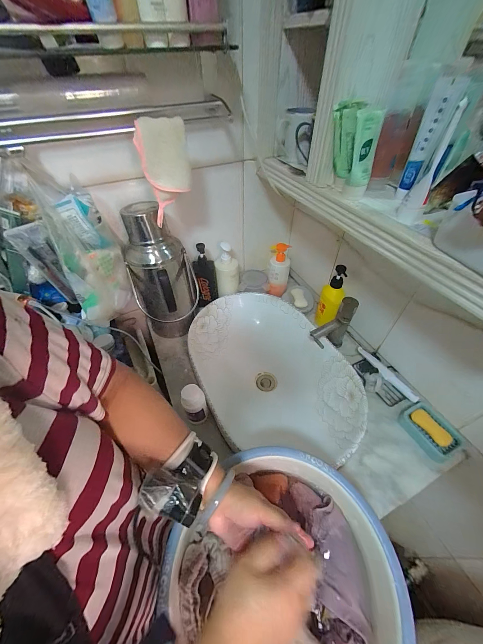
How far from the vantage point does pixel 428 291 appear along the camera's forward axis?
0.545m

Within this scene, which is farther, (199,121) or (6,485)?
(199,121)

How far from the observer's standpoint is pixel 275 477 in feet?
1.600

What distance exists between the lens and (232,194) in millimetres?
738

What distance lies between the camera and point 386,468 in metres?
0.569

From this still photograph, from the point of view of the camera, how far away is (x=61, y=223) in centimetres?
54.0

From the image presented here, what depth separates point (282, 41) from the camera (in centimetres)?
54.9

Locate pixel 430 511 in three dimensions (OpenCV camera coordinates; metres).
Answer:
(0.525, 0.527, 0.698)

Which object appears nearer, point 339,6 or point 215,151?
point 339,6

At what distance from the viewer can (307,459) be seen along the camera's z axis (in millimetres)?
461

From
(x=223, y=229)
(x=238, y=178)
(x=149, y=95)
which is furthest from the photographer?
(x=223, y=229)

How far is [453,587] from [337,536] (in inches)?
30.42

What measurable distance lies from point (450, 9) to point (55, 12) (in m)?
0.618

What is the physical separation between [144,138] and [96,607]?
0.678 meters

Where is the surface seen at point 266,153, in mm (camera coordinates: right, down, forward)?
(67, -459, 685)

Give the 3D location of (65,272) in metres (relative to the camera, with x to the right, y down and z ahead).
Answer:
(-0.398, -0.113, 0.568)

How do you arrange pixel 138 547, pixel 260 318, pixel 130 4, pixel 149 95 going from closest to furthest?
pixel 138 547, pixel 130 4, pixel 149 95, pixel 260 318

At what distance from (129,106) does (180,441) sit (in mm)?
626

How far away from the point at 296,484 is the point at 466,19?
2.924ft

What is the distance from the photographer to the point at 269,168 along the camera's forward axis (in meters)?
0.673

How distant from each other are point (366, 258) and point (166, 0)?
625 mm

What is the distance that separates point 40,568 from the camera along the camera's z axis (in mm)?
195
